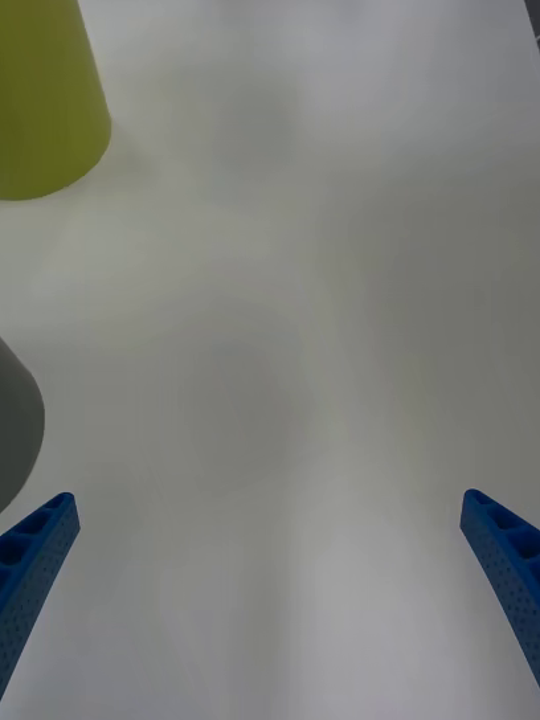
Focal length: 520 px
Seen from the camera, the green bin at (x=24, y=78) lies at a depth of 0.39 m.
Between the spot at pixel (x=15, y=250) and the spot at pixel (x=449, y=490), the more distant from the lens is the spot at pixel (x=15, y=250).
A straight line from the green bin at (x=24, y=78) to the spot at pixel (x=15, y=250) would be 0.14 m long.
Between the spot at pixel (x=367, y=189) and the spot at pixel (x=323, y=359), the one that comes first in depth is the spot at pixel (x=323, y=359).
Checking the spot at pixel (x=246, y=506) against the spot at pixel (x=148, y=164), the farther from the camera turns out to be the spot at pixel (x=148, y=164).
